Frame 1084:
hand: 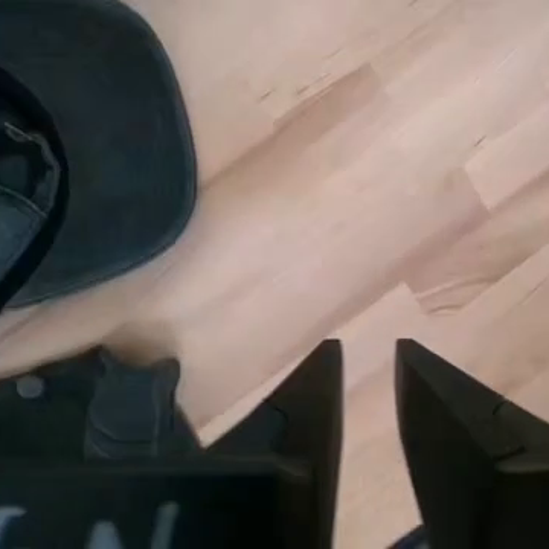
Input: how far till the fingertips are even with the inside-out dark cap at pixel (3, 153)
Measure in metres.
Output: about 0.188 m
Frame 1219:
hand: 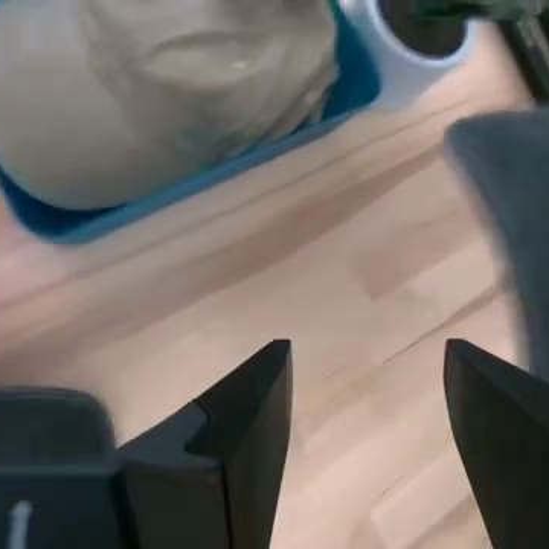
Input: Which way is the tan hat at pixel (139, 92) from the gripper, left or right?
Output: left
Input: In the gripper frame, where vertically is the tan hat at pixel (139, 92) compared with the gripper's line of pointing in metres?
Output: up 0.061 m
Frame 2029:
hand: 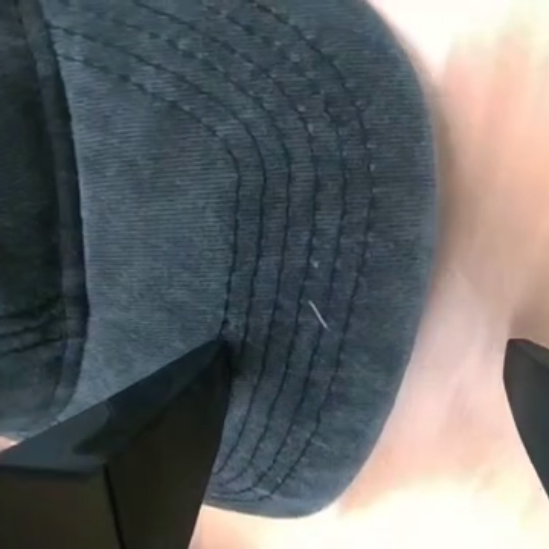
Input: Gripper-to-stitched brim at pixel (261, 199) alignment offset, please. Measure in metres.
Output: left 0.024 m, up 0.035 m
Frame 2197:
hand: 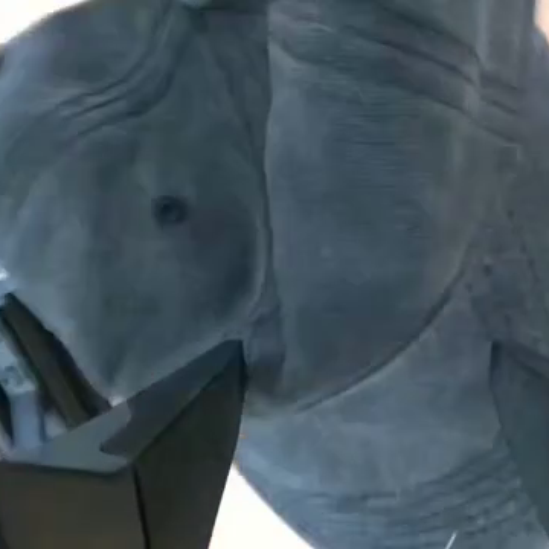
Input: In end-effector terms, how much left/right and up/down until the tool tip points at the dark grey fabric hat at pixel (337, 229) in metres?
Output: left 0.007 m, up 0.027 m
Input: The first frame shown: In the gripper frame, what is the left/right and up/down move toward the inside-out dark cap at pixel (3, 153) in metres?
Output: left 0.194 m, up 0.028 m
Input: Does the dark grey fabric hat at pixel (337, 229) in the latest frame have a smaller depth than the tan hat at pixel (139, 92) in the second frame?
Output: yes
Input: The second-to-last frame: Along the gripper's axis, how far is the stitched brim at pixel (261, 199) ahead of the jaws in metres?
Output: about 0.009 m
